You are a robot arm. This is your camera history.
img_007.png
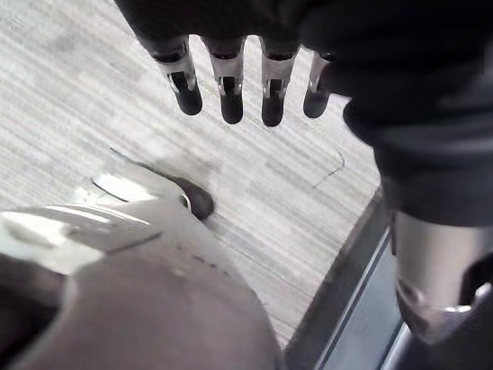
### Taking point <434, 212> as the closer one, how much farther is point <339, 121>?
approximately 54.1 centimeters

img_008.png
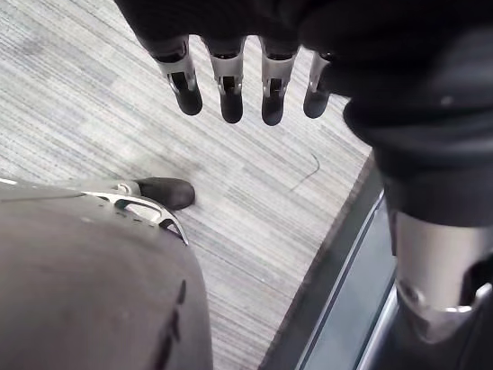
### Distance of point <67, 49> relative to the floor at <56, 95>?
approximately 9.0 centimeters

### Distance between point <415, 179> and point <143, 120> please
approximately 57.0 centimeters

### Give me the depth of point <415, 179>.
approximately 6.1 centimeters

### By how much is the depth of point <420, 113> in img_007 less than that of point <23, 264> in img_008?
5.9 centimeters

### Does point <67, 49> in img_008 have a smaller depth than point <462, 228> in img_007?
no

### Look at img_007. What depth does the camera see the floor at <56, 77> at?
approximately 54.4 centimeters

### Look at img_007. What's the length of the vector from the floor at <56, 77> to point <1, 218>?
approximately 52.7 centimeters

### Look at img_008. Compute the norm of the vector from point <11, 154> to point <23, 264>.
approximately 53.2 centimeters

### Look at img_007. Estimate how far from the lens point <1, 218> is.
approximately 13.5 centimeters

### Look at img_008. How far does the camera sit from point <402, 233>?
approximately 7.3 centimeters

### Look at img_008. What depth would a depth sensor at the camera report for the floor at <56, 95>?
approximately 53.4 centimeters

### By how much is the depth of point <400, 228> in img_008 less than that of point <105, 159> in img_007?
47.6 centimeters

